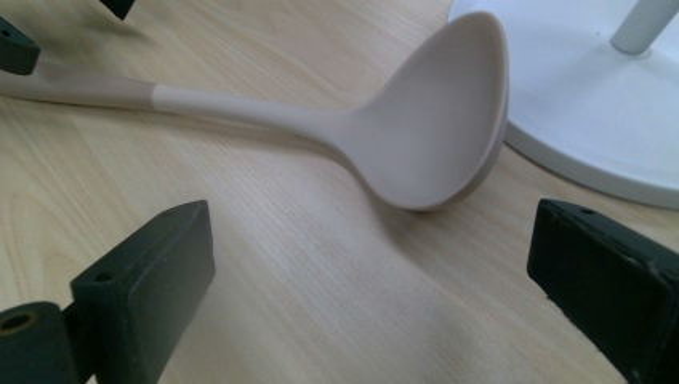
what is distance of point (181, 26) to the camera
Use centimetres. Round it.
24 centimetres

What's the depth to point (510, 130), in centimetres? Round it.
17 centimetres

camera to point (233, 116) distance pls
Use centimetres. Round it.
18 centimetres

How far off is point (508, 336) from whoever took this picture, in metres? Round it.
0.13 metres

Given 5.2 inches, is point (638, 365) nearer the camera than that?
Yes

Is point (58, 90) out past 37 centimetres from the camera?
No

